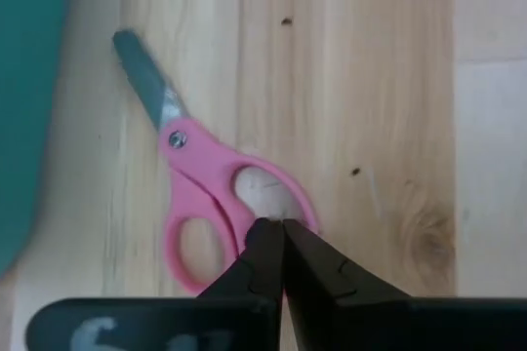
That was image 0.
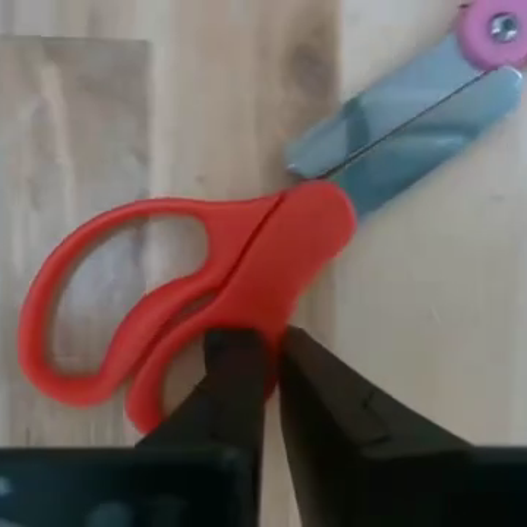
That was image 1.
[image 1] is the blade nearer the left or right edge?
right

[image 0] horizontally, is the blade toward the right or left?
left

